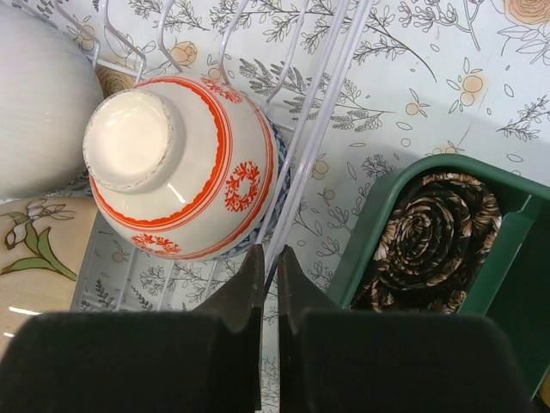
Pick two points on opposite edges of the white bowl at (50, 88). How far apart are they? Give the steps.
True size ~ 9.4 cm
Edge pixels: (51, 27), (51, 189)
Size in pixels = 189 - 27 = 162 px
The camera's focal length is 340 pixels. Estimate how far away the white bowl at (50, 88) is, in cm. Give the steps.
Distance from the camera = focal length * true size / size in pixels = 340 * 9.4 / 162 = 19.7 cm
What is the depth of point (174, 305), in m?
0.270
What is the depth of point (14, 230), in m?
0.193
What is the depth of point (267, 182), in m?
0.179
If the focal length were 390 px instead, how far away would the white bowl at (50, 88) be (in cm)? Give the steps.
Distance from the camera = focal length * true size / size in pixels = 390 * 9.4 / 162 = 22.6 cm
